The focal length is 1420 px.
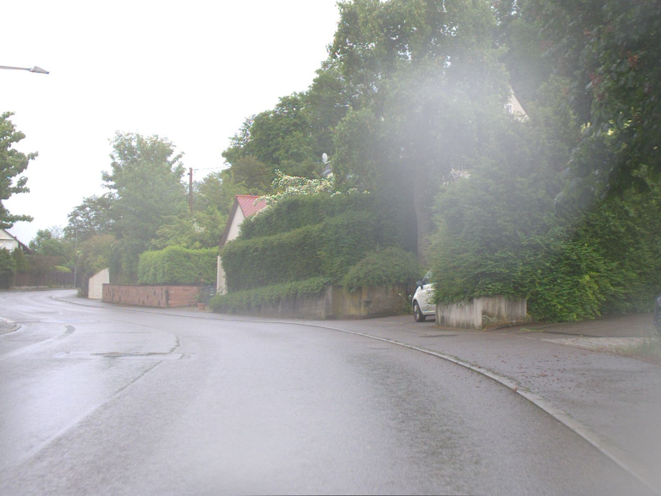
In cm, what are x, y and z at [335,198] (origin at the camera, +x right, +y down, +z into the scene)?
(19, -186, 5390)

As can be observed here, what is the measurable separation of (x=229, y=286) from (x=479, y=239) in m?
44.9

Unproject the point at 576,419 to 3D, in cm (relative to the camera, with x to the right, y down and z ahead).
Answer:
(201, 139, 1151)

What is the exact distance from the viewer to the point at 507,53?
50025mm

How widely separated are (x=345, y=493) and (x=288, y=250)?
4767 centimetres

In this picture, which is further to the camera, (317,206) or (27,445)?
(317,206)

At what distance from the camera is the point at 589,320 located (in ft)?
99.6

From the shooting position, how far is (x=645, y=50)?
14235 millimetres

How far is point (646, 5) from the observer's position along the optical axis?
14287mm

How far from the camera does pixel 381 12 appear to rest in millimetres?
46957

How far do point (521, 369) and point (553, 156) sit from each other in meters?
14.4

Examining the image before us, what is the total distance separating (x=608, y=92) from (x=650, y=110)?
185cm

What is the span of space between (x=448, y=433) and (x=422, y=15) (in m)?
36.8

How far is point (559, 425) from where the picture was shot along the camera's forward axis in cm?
1143

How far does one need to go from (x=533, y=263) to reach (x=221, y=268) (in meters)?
50.8

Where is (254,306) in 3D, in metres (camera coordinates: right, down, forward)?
(-3.26, 2.51, 60.92)

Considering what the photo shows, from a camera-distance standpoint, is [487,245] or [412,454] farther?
[487,245]

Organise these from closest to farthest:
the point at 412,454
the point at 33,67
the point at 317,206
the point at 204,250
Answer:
the point at 412,454, the point at 33,67, the point at 317,206, the point at 204,250

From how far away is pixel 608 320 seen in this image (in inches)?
1156

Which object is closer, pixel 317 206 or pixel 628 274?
pixel 628 274

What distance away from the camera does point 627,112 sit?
44.5 ft

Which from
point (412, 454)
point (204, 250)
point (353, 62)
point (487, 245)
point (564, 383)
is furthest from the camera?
point (204, 250)

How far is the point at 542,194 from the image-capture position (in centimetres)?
2999
